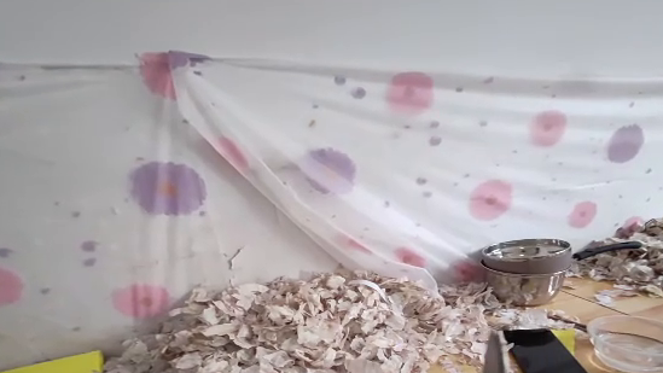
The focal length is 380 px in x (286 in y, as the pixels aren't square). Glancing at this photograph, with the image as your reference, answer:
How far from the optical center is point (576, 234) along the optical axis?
794 mm

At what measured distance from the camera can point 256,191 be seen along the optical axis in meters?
0.587

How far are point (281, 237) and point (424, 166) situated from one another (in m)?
0.277

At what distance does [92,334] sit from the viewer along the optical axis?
0.543 metres

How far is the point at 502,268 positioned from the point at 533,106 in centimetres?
36.4

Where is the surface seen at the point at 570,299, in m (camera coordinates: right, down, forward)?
(0.448, 0.266, 0.624)

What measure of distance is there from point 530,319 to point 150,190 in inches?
24.08

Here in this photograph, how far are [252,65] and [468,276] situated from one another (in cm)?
57.0

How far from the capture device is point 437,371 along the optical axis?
0.425 meters

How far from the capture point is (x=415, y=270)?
61.8 centimetres

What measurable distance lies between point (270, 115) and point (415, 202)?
0.281 meters

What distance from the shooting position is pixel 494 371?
0.150 m

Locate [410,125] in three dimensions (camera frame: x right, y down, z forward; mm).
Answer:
(124, -114, 649)

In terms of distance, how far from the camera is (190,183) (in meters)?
0.562

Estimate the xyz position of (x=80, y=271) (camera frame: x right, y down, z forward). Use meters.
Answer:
(-0.348, 0.158, 0.538)

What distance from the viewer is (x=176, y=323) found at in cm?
53.9

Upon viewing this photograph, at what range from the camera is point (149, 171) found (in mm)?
549
